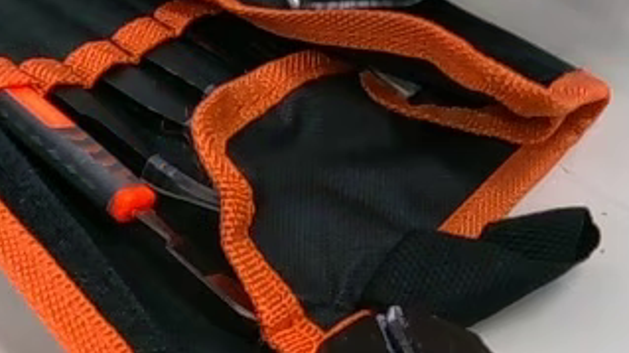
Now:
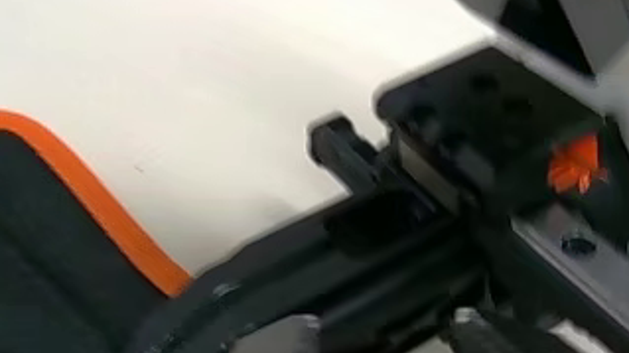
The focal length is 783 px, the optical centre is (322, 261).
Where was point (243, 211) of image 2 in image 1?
out of view
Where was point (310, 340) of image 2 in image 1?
on the gripper
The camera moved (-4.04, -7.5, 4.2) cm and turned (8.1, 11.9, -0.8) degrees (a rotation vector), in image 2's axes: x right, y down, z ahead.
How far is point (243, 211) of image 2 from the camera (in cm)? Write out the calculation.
Same point in image 1: out of view, so can't triangulate
Depth ≈ 20.9 cm
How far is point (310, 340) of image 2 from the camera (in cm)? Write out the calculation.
Same point in image 1: it moves with the camera, so can't triangulate
Depth ≈ 9.0 cm
